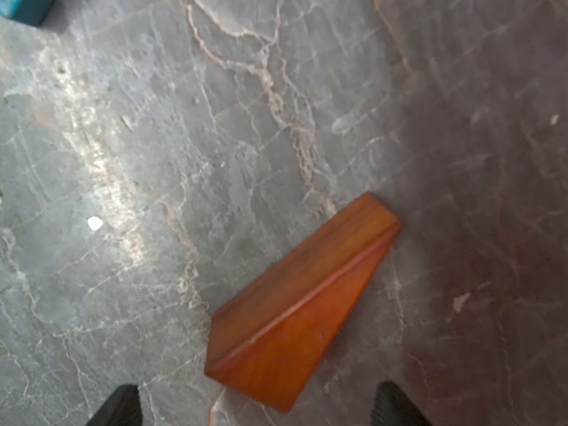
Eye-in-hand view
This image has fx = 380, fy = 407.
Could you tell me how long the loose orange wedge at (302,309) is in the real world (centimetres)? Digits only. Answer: 6
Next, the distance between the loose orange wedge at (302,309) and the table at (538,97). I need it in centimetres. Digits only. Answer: 10
